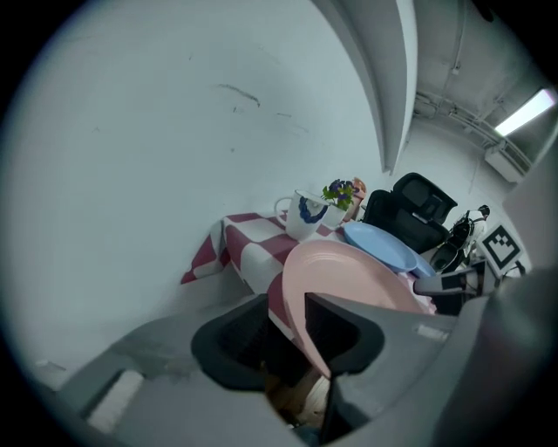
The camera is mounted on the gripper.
Q1. What's the straight distance from the spot at x=196, y=206 over to the pink plate near x=350, y=271 (m)?
A1. 0.287

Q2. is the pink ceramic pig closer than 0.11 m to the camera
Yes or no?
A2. Not found

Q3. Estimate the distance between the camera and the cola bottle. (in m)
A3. Not visible

